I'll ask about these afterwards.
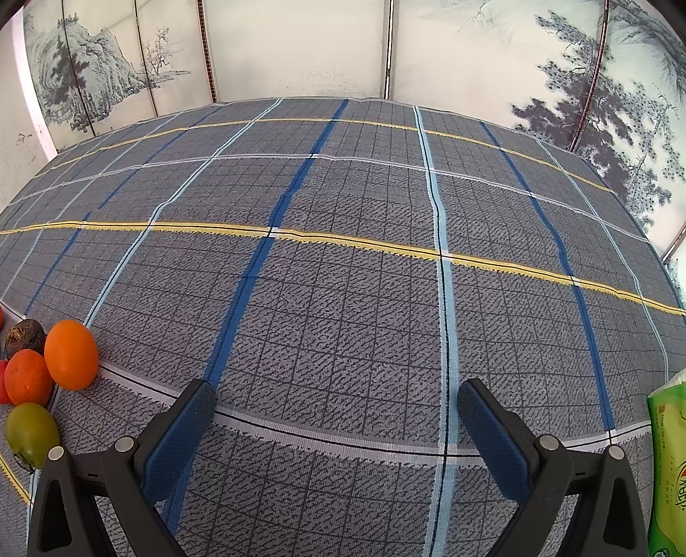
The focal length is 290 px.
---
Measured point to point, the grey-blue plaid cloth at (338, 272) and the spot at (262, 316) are 0.045 m apart.
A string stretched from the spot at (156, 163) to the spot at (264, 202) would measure 0.184 m.
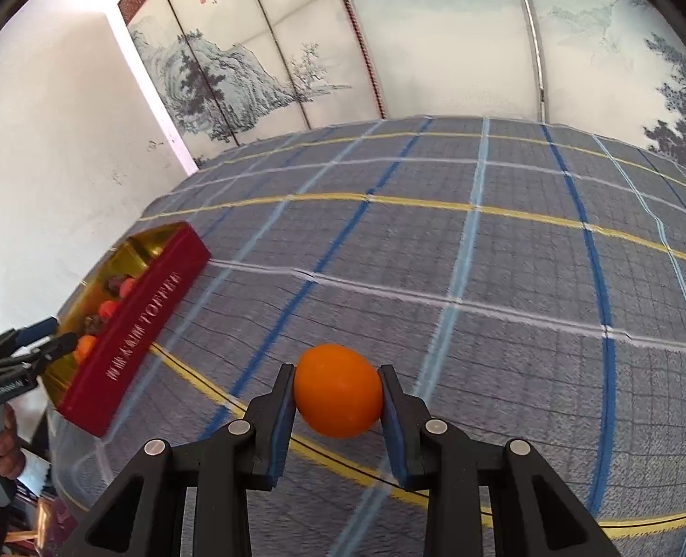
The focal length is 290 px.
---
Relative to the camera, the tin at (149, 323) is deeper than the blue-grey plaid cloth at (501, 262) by 0.041 m.
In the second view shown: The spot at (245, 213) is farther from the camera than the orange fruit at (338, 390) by 0.251 m.
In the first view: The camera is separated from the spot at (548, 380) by 0.108 m.
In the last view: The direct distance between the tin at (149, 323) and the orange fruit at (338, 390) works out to 0.211 m.
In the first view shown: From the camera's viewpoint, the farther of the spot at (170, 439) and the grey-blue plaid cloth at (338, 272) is the grey-blue plaid cloth at (338, 272).
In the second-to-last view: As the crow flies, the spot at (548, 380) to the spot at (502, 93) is 0.667 m.
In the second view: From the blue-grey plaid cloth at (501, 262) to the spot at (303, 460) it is 0.171 m.
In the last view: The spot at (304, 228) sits 0.272 m from the camera.
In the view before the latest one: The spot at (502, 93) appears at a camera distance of 0.485 m.
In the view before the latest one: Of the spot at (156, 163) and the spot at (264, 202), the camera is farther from the spot at (156, 163).
